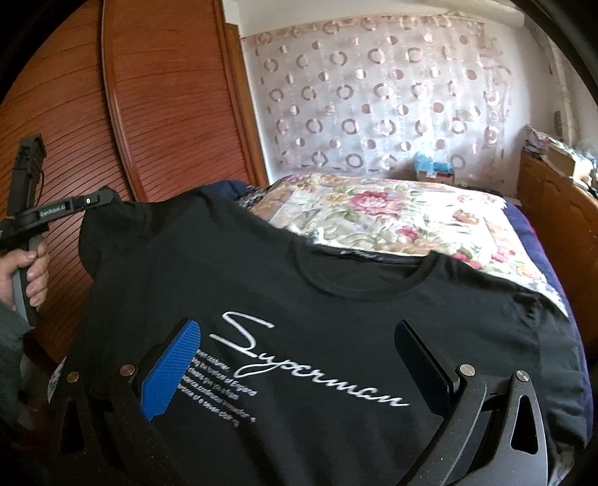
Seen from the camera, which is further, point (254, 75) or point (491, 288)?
point (254, 75)

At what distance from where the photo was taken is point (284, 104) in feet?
5.94

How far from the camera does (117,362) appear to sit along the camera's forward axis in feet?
0.69

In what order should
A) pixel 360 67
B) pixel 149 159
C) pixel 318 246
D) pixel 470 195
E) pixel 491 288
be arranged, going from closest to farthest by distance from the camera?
1. pixel 491 288
2. pixel 318 246
3. pixel 149 159
4. pixel 470 195
5. pixel 360 67

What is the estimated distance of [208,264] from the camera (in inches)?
12.98

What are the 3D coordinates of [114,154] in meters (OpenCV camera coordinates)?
(-0.667, -0.376, 0.602)

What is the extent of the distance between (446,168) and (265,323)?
1894 millimetres

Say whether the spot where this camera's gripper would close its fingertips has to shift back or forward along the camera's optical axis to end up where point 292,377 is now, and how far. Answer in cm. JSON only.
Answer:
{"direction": "forward", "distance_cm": 6.6}

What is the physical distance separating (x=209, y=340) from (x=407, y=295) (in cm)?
23.1

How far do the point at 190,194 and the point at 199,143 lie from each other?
0.76m

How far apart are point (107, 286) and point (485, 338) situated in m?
0.49

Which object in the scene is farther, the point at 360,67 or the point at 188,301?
the point at 360,67

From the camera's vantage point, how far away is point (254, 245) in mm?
362

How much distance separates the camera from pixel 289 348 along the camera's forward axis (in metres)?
0.22

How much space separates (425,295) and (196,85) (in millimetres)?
1224

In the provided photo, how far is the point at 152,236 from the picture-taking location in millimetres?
315

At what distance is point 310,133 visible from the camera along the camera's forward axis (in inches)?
74.96

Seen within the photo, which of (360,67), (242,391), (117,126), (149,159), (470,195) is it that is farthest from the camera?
(360,67)

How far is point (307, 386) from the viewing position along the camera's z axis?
0.610 feet

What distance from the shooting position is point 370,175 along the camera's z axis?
6.299 ft

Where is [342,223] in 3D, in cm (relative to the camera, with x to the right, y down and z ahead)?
(18.9, -13.5, 93.7)

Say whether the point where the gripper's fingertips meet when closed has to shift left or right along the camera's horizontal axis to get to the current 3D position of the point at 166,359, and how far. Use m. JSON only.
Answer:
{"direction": "left", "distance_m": 0.052}

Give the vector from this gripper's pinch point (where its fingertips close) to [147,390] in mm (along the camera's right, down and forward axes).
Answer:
(-52, 9, -71)

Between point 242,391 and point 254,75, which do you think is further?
point 254,75

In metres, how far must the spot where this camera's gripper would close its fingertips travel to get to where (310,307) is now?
0.14

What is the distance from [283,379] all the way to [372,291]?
0.467 ft

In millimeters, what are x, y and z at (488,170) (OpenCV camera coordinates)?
(1595, -718, 1354)
